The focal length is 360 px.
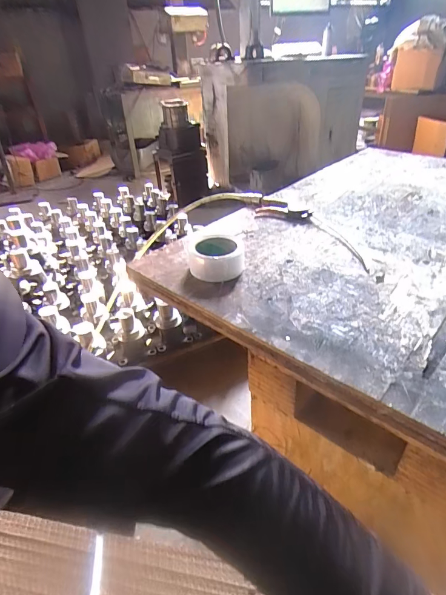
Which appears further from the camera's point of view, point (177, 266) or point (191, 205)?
point (191, 205)

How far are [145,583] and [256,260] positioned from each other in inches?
20.11

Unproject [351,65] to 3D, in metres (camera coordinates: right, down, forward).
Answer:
(0.600, -1.087, 1.695)

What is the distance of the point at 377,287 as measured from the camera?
59.5cm

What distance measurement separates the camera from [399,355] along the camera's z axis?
1.548 ft

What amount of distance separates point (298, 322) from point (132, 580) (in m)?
0.36

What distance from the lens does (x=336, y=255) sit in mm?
685

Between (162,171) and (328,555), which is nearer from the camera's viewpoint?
(328,555)

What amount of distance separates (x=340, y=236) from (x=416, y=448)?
1.449 feet

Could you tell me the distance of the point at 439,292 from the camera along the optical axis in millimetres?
569

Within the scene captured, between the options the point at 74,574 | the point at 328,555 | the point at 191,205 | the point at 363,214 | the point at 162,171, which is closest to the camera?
the point at 328,555

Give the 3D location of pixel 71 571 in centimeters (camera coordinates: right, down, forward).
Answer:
(-13.6, 24.6, 32.5)

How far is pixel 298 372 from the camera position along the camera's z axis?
49.0cm

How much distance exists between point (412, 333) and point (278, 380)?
0.20 m

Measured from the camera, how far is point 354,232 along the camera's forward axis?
0.75 meters

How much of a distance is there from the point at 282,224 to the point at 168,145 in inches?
84.40

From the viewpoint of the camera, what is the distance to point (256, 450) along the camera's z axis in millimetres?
225

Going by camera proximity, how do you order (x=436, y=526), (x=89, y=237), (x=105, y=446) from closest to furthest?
(x=105, y=446) → (x=436, y=526) → (x=89, y=237)

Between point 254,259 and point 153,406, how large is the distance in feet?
1.68

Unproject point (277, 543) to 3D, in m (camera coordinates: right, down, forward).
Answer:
(0.034, 0.154, 0.227)

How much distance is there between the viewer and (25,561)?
33.4 centimetres

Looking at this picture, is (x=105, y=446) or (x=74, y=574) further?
(x=74, y=574)

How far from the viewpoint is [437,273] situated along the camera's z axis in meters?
0.62
